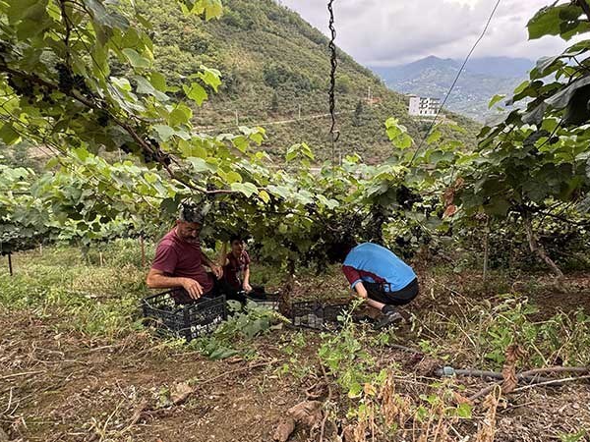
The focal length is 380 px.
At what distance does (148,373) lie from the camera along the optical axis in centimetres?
239

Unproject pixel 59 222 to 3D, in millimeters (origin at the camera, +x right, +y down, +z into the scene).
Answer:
(-2339, 14, 3776)

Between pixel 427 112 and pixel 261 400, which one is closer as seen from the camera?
pixel 261 400

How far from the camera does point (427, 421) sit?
1462 mm

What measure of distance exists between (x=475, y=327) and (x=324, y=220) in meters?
1.65

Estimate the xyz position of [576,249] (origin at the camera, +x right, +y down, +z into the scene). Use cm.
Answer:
(500, 52, 689)

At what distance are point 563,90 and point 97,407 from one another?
278 centimetres

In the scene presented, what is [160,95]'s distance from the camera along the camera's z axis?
1.94 m

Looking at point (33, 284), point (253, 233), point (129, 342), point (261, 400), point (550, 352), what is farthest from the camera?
point (33, 284)

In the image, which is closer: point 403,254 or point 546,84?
point 546,84

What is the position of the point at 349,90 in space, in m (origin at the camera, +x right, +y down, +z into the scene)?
(6.30, -15.10, 44.56)

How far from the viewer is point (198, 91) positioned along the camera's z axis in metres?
2.21

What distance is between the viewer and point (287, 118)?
1572 inches

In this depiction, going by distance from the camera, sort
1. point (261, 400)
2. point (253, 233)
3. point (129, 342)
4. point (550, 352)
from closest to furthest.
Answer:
1. point (261, 400)
2. point (550, 352)
3. point (129, 342)
4. point (253, 233)

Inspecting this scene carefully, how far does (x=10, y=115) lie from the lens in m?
2.24

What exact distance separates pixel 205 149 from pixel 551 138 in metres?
2.13

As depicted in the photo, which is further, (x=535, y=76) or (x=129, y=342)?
(x=129, y=342)

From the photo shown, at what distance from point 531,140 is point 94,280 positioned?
229 inches

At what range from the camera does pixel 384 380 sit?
1535 mm

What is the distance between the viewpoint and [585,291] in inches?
180

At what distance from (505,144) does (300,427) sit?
2.30m

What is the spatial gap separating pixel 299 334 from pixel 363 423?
1497 millimetres

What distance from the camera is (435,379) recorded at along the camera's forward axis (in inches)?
74.8
